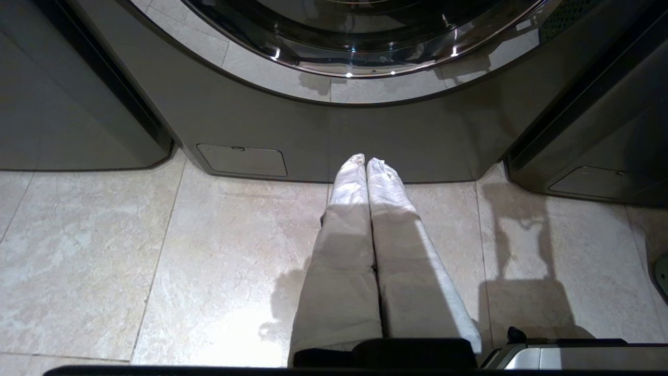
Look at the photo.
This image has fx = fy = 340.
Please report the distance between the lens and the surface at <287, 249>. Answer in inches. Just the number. 28.0
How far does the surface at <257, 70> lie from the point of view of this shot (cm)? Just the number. 43.1
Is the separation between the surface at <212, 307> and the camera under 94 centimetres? Yes
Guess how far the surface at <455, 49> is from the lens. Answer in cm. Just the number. 40.3
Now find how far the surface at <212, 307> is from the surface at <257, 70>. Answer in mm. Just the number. 464
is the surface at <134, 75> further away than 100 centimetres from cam No
